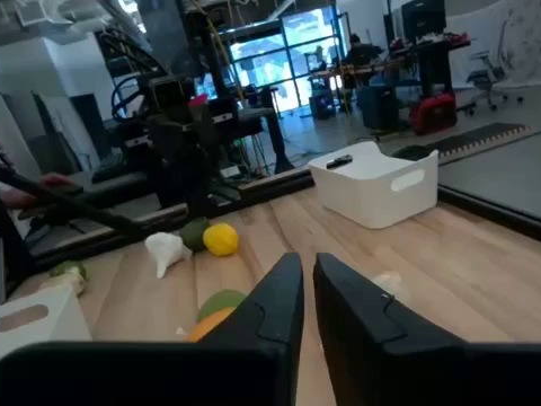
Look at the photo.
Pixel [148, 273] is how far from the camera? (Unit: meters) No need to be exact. approximately 0.59 meters
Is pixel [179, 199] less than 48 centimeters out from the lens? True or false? false
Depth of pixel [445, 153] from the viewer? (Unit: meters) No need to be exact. approximately 3.39 meters
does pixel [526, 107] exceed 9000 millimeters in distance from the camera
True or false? false
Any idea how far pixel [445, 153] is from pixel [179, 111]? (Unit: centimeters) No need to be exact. approximately 335 centimeters
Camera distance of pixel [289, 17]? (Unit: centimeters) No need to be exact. approximately 467 centimeters
